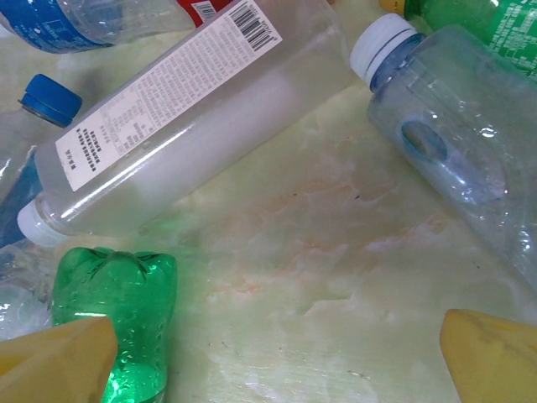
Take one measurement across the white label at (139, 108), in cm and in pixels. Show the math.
True size ≈ 12.5 cm
Edge pixels: (62, 165), (266, 18)
Size in the image = √((266 − 62)² + (165 − 18)²) = 251 px
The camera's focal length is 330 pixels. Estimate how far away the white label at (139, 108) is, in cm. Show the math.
Distance = focal length × true size ÷ size in the image = 330 × 12.5 ÷ 251 = 16.4 cm
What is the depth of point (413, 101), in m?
0.135
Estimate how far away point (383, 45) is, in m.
0.150
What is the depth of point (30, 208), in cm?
18.7
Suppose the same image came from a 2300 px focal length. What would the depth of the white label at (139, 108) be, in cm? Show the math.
Distance = focal length × true size ÷ size in the image = 2300 × 12.5 ÷ 251 = 114.5 cm
